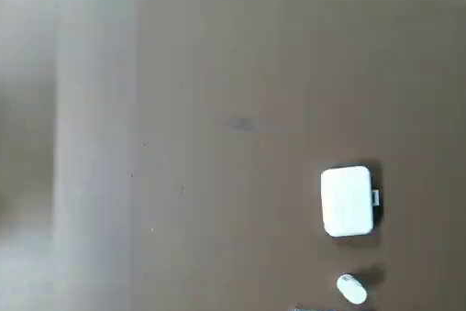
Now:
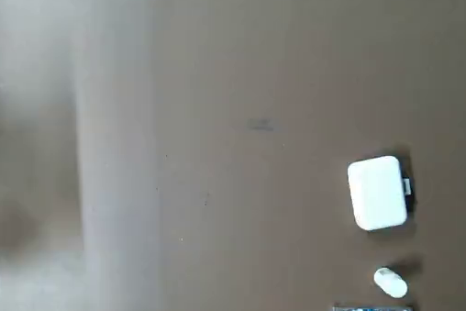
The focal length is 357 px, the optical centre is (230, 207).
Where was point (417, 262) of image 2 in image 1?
[379, 272]
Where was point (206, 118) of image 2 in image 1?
[187, 113]
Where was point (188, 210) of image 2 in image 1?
[161, 202]
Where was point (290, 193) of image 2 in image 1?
[263, 194]
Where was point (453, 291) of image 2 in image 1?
[410, 302]
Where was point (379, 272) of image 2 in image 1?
[342, 279]
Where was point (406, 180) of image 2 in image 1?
[376, 191]
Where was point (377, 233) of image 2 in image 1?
[343, 240]
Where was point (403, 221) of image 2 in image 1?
[369, 231]
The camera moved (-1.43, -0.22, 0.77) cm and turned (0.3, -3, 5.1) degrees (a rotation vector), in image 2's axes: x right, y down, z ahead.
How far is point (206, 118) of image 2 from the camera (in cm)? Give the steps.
Same point in image 1: (187, 113)
Lens distortion: small
Corrected for the turn = (187, 113) rotated by (-0.3, 3, -5.1) degrees = (198, 119)
Disparity in x = 198 − 206 = -8 px, too small to triangulate
Depth by eye ≈ 57.1 cm
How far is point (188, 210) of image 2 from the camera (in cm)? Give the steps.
Same point in image 1: (161, 202)
Lens distortion: small
Corrected for the turn = (161, 202) rotated by (-0.3, 3, -5.1) degrees = (180, 209)
Disparity in x = 180 − 188 = -8 px, too small to triangulate
Depth by eye ≈ 58.8 cm
